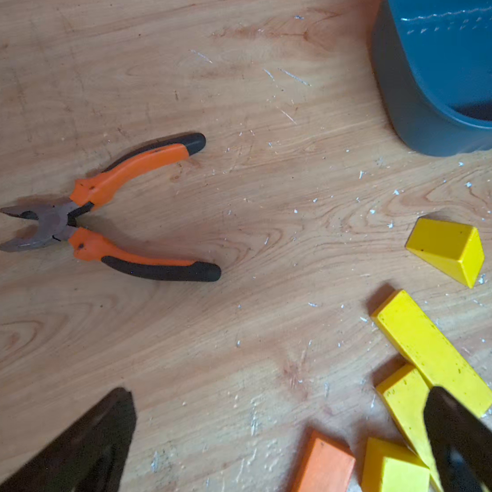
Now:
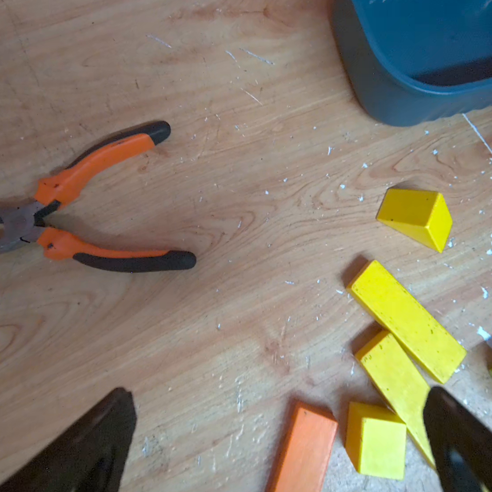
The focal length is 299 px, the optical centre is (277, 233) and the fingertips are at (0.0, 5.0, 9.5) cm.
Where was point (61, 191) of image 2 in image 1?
[96, 193]
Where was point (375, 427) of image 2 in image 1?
[396, 469]
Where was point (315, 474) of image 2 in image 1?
out of view
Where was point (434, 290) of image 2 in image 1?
[462, 327]
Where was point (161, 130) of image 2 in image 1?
[196, 142]
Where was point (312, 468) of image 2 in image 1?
out of view
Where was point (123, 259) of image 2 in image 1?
[150, 266]
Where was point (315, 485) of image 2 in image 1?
out of view
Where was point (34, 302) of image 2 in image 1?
[58, 300]
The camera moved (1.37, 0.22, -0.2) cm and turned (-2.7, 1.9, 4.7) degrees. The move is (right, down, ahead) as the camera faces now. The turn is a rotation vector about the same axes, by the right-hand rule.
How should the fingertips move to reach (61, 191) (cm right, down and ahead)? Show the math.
In image 1: (96, 193)
Lens distortion: small
Without the rotation = (96, 193) rotated by (2.7, -1.9, -4.7) degrees = (78, 193)
Disparity in x = 78 - 61 = 17 px
Pixels from centre = 78 - 277 = -199 px
Depth = (focal length × move right - pixels from centre × move ahead) / disparity = (299 × 1.37 - (-199) × (-0.2)) / 17 = (409.63 - 39.8) / 17 = 369.83 / 17 = 21.8 cm
Right of the camera ≈ -15.8 cm
Down from the camera ≈ -2.9 cm
Offset = (right, down, depth) - fingertips = (-15.8, -2.9, 21.8) - (0.0, 5.0, 9.5) = (-15.8, -7.9, 12.3) cm
If I closed now, would that point be between the fingertips? no
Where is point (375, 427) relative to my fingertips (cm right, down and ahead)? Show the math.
In image 1: (396, 469)
Lens distortion: small
Without the rotation = (396, 469) rotated by (2.7, -1.9, -4.7) degrees = (398, 435)
Disparity in x = 398 - 375 = 23 px
Pixels from centre = 398 - 277 = 121 px
Depth = (focal length × move right - pixels from centre × move ahead) / disparity = (299 × 1.37 - 121 × (-0.2)) / 23 = (409.63 - (-24.2)) / 23 = 433.83 / 23 = 18.9 cm
Right of the camera ≈ 6.2 cm
Down from the camera ≈ 11.5 cm
Offset = (right, down, depth) - fingertips = (6.2, 11.5, 18.9) - (0.0, 5.0, 9.5) = (6.2, 6.5, 9.4) cm
If I closed now, would that point be between the fingertips? no
